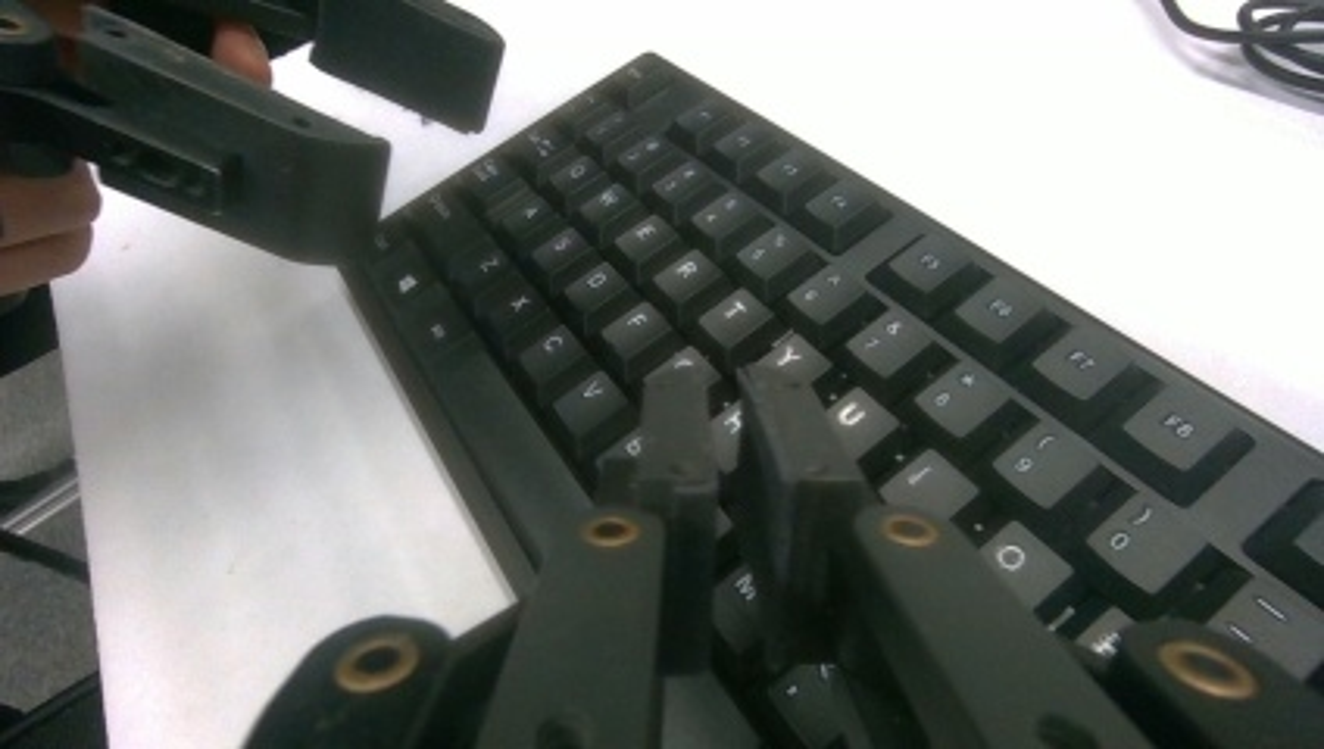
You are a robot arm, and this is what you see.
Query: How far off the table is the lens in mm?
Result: 143
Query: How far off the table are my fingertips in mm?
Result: 47
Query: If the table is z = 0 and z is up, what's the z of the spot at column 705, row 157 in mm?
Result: 20
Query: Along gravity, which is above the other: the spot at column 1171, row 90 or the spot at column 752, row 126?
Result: spot at column 752, row 126
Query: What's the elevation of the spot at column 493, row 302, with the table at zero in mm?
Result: 19
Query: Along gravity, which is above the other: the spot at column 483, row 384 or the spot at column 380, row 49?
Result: spot at column 380, row 49
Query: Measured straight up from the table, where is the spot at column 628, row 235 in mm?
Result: 21
